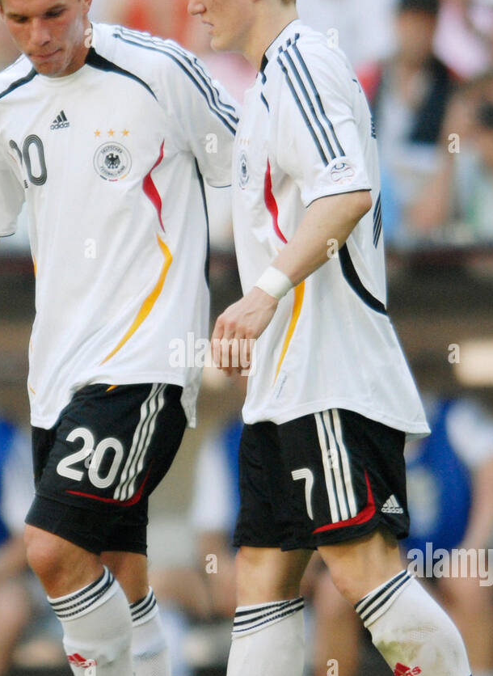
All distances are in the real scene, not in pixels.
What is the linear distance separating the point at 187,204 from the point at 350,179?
1288mm

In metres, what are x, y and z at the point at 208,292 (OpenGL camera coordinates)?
(-0.10, 0.12, -8.27)

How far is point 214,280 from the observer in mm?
16382

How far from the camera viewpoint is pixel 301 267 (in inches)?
271

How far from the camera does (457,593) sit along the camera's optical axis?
15813 mm

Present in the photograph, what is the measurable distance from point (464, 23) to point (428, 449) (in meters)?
3.27

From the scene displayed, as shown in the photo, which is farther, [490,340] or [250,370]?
[490,340]

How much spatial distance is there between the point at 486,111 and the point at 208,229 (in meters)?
9.65

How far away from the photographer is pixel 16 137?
8137 millimetres

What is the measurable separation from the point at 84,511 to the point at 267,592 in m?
0.48

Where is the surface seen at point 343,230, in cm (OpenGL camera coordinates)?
(21, 24, -699)

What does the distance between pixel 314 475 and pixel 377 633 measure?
0.39 meters

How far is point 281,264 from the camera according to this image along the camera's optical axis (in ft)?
22.7

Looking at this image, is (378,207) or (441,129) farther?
(441,129)

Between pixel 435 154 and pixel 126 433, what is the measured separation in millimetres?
9903

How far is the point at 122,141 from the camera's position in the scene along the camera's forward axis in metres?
7.99

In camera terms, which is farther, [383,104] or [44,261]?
[383,104]

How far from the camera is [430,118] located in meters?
17.6

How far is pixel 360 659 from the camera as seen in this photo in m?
16.4

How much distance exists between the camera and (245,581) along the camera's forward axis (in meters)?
7.67

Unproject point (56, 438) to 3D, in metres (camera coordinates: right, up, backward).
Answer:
(-0.46, -0.25, -7.73)
